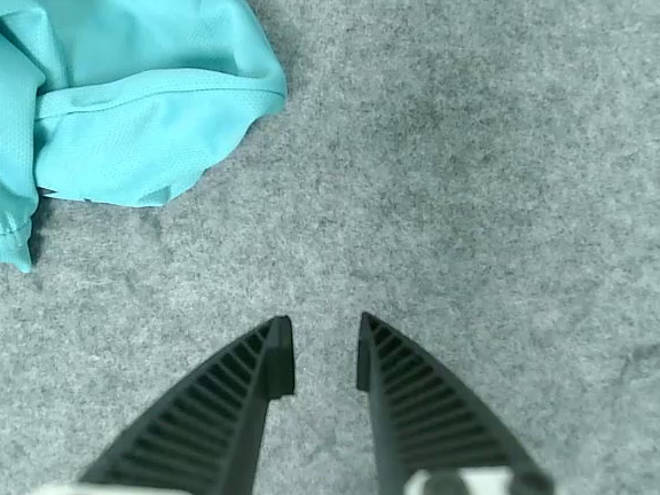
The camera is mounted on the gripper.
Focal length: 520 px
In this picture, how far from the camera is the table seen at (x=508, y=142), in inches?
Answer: 9.3 inches
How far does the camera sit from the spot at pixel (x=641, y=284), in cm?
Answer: 24.2 centimeters
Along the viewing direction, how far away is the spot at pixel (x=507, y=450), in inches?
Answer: 3.1 inches
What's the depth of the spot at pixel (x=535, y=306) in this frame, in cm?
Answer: 24.0 centimeters
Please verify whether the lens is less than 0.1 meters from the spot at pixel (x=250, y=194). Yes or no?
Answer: No
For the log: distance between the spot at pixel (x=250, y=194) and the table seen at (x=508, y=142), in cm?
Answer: 11.9 centimeters
